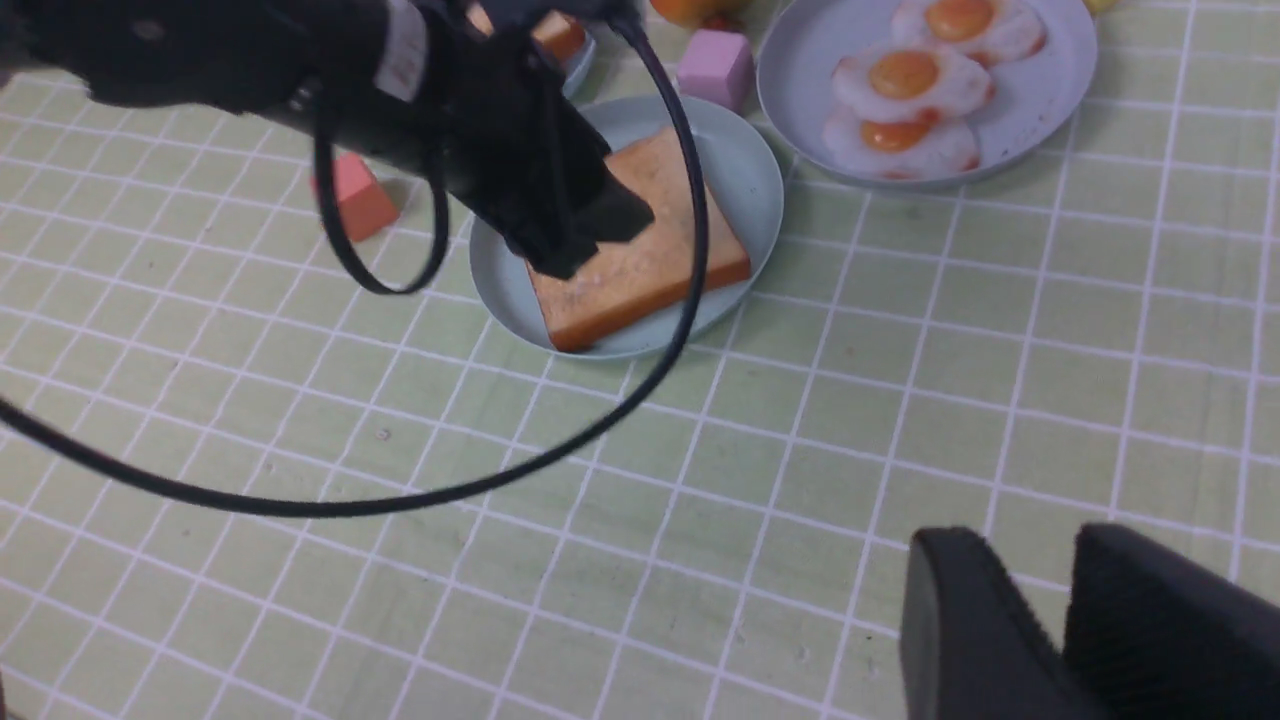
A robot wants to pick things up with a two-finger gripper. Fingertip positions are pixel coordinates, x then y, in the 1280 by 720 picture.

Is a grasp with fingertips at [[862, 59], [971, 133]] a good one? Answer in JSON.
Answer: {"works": false, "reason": "slips"}

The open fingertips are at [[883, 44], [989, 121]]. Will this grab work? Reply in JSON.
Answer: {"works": true}

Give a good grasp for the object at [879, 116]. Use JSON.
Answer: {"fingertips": [[851, 135], [977, 54]]}

